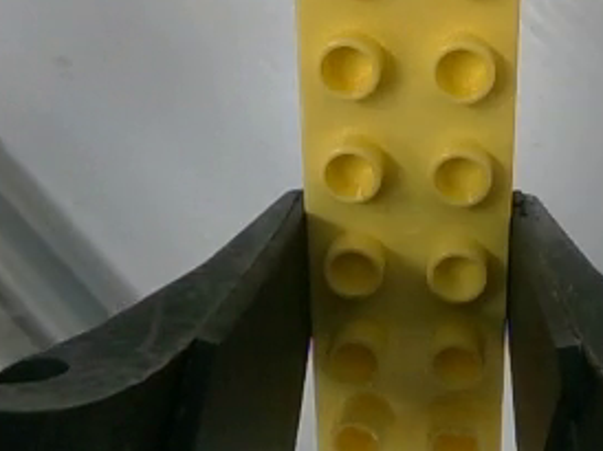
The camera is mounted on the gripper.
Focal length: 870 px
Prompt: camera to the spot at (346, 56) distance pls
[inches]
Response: About 4.7 in from the camera.

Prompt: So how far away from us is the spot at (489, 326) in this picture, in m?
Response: The spot at (489, 326) sits about 0.133 m away.

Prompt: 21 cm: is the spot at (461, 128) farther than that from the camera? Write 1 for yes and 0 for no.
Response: 0

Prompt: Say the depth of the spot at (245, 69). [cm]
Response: I'd say 26.8 cm.

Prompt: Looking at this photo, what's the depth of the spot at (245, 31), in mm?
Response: 264 mm or so.

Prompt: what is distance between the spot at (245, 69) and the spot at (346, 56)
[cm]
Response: Looks like 15.2 cm.

